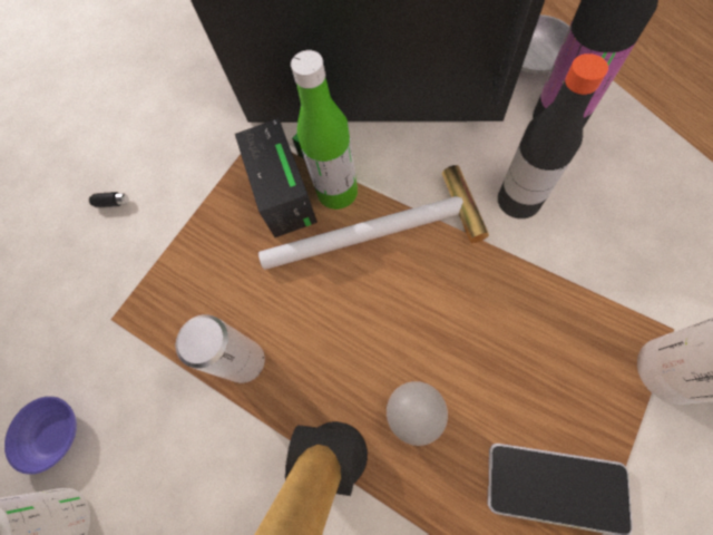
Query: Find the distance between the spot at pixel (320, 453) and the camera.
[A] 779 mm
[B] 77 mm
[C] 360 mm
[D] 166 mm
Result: [C]
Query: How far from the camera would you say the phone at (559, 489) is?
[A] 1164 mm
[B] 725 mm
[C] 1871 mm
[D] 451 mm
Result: [D]
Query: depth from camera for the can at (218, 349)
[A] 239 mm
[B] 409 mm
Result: [B]
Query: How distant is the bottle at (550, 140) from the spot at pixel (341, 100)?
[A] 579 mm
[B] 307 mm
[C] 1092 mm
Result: [B]
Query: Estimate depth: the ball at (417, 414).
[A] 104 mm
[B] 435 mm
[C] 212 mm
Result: [B]
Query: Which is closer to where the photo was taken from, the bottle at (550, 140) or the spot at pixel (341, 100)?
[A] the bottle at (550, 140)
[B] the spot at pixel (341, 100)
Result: [A]
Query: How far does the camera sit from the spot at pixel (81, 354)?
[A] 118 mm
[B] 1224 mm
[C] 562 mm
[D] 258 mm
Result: [C]
